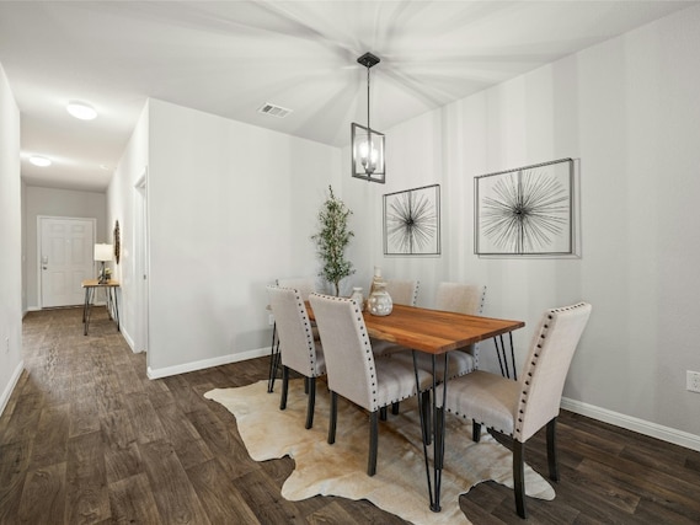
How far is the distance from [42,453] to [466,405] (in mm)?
2440

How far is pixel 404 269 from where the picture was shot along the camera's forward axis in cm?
386

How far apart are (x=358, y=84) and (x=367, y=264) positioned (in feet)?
6.71

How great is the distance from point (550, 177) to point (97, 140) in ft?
17.0

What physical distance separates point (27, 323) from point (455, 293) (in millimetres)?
6978

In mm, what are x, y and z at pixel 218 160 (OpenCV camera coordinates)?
(-1382, -1075, 3764)

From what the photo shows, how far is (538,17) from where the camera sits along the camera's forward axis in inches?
83.9

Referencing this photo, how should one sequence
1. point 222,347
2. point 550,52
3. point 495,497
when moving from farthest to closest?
point 222,347 > point 550,52 > point 495,497

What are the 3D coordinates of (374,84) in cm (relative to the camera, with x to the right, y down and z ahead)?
(22, -154, 303)

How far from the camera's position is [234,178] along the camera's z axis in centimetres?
387

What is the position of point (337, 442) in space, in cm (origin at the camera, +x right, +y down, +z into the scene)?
(-7, 110, 215)

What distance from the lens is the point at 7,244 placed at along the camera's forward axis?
122 inches

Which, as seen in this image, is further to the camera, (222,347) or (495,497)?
(222,347)

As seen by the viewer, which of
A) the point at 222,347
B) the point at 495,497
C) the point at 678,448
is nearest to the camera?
the point at 495,497

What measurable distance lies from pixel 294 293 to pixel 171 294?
179 cm

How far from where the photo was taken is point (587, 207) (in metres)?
2.44

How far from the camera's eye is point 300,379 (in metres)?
3.26

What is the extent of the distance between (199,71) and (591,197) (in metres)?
3.13

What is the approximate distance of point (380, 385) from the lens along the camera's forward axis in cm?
186

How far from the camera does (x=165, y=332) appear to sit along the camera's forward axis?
342 centimetres

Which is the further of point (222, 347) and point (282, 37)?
point (222, 347)

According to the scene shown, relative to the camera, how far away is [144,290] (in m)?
3.89

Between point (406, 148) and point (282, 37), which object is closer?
point (282, 37)
